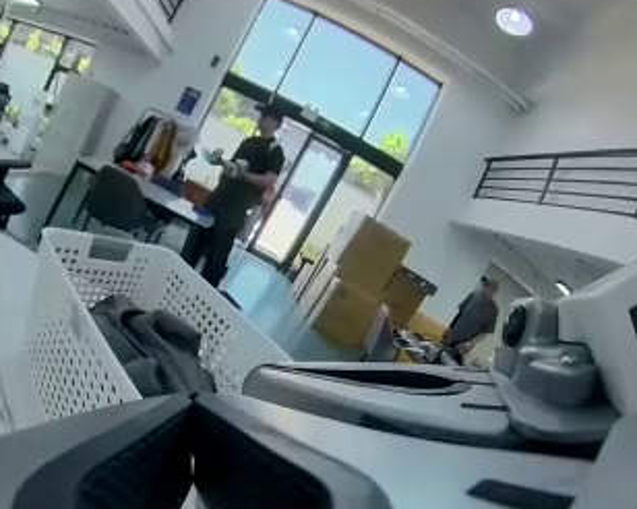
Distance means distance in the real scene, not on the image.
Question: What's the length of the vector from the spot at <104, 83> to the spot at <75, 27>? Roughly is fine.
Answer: 5 ft

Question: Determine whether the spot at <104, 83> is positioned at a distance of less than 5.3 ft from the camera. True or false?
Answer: false

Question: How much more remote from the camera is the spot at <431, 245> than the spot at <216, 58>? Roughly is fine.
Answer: 5 ft behind.

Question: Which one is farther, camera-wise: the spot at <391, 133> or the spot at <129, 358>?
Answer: The spot at <391, 133> is the farther one.

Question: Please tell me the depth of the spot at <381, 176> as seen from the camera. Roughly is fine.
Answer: Estimated at 18 ft.

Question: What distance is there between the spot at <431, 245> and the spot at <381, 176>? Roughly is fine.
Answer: Around 5 ft.

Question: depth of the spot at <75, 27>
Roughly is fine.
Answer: It's 12 ft away.

